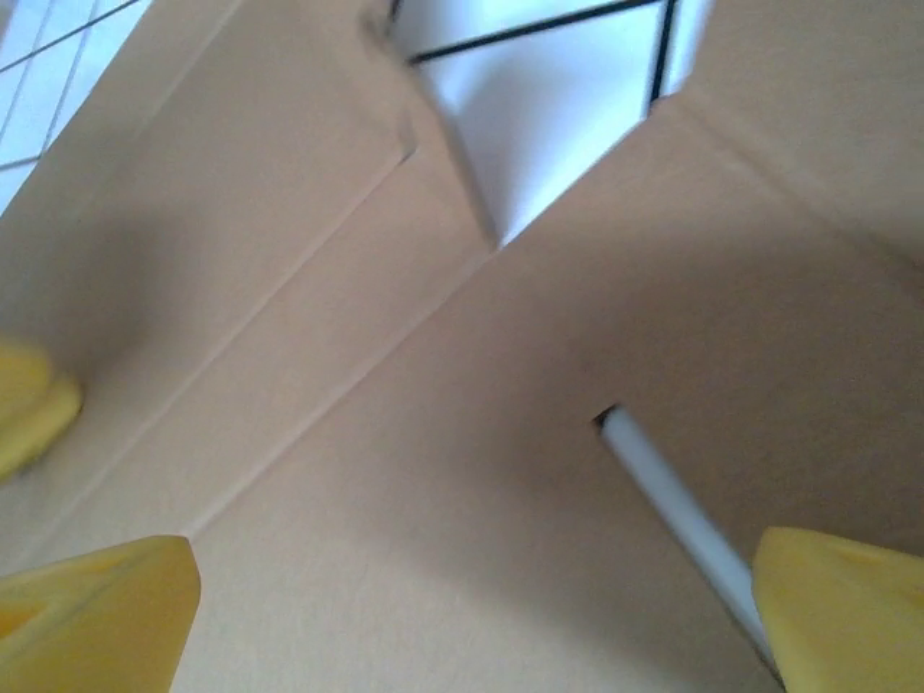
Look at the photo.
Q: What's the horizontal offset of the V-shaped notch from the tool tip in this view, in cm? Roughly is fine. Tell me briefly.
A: It's 2 cm to the right.
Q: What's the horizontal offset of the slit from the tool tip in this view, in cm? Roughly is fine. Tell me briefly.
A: It's 4 cm to the right.
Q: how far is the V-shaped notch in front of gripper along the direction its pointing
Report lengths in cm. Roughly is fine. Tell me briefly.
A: Around 9 cm to go.
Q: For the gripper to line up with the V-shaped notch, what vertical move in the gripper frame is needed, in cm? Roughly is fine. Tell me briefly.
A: Roughly 6 cm up.
